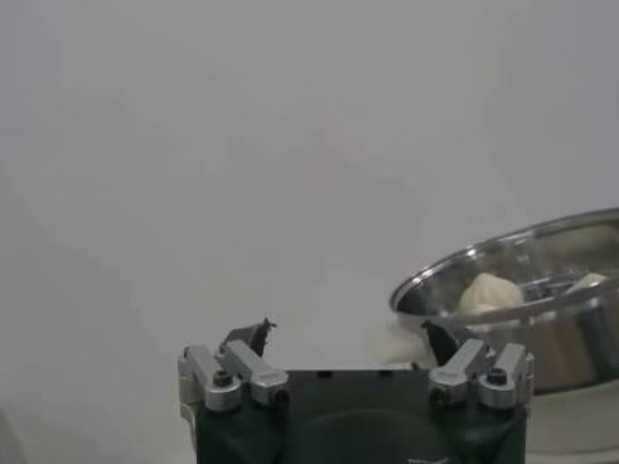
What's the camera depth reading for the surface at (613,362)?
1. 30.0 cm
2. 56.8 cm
1
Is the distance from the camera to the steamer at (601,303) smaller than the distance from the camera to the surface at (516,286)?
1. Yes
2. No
1
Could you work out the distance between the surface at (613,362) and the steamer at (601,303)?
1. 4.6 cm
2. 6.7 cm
1
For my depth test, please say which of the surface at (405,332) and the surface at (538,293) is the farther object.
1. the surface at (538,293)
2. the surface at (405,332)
1
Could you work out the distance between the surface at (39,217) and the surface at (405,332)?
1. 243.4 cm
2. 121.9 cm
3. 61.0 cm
3
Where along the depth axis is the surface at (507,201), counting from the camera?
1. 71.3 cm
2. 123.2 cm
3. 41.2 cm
1
